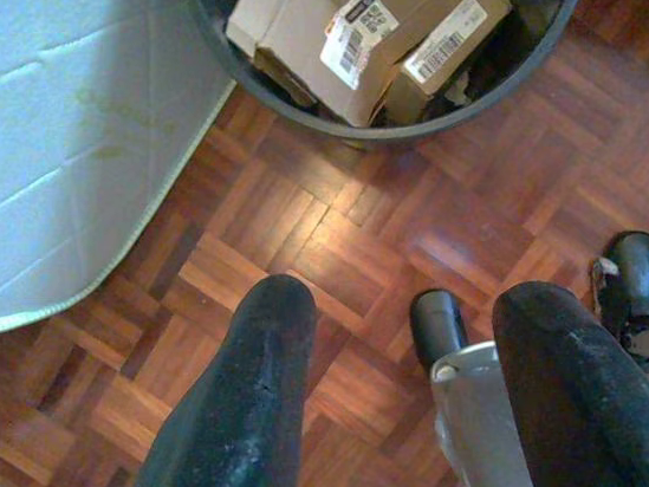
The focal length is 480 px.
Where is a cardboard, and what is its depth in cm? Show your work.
Position in the image: (428, 71)
Edges: (426, 40), (459, 67)
Span in pixels = √((459 - 426)² + (67 - 40)²) = 43 px
Real span ≈ 4.0 cm
Depth = focal length · real span / span in pixels = 480 · 4.0 / 43 = 44.7 cm
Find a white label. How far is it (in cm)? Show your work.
Position in the image: (446, 39)
Edges: (434, 29), (457, 50)
Span in pixels = √((457 - 434)² + (50 - 29)²) = 31 px
Real span ≈ 2.9 cm
Depth = focal length · real span / span in pixels = 480 · 2.9 / 31 = 44.9 cm
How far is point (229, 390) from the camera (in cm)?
6.3
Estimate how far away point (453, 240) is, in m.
0.662
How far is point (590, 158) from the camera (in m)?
0.646
